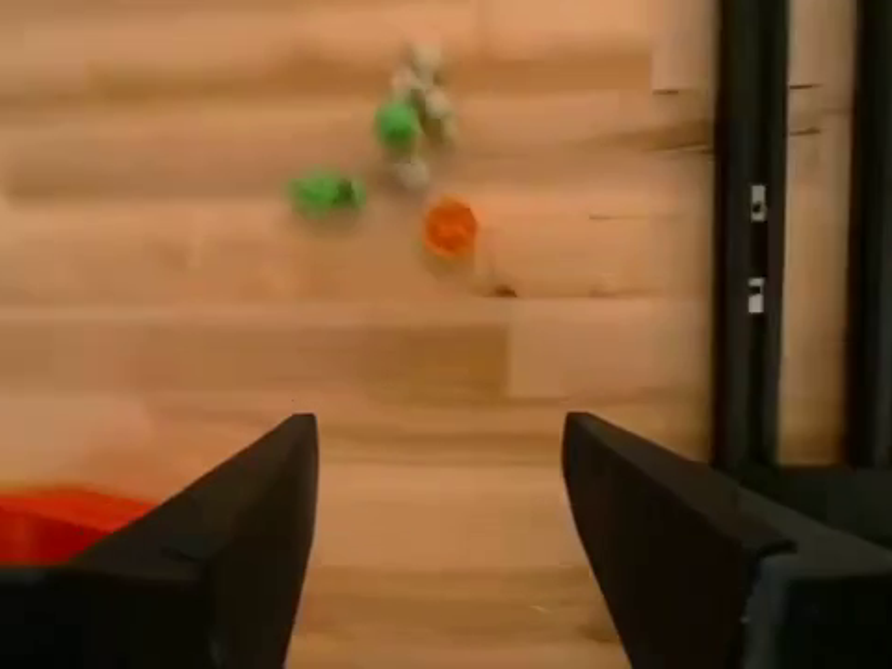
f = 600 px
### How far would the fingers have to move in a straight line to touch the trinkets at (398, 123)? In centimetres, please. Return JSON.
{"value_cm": 18.8}

